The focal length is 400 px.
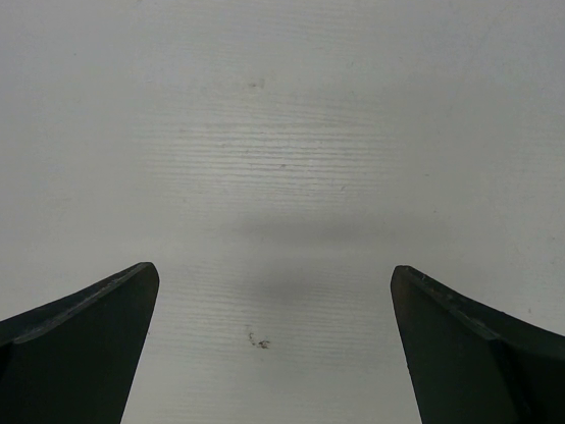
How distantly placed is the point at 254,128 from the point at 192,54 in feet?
0.22

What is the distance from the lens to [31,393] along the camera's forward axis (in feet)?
0.25

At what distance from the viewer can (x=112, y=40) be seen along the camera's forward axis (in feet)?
0.93

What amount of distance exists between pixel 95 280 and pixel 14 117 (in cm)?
12.9

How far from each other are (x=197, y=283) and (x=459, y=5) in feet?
0.88

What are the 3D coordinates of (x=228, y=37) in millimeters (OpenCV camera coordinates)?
(-37, -121, 281)

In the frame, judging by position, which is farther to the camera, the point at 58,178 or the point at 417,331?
the point at 58,178

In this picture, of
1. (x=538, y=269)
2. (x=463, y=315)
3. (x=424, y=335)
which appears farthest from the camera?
(x=538, y=269)

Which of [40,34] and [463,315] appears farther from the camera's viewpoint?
[40,34]

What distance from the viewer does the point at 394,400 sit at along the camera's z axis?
285 millimetres

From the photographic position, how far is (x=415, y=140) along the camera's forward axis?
0.28 metres

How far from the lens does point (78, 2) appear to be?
11.16 inches

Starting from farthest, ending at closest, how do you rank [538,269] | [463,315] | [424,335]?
[538,269] > [424,335] > [463,315]

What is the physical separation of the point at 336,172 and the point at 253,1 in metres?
0.13

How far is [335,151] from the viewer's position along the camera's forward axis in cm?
28.2

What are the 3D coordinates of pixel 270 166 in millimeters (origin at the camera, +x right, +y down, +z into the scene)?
(-8, -32, 283)

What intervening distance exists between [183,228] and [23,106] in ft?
0.47

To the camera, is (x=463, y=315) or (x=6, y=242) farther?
(x=6, y=242)

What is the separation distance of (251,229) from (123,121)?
0.387 feet

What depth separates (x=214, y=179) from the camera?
0.28 m

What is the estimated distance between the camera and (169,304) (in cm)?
28.7

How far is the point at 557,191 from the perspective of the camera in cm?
27.9

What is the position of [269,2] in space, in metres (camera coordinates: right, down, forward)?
(-0.009, -0.145, 0.280)
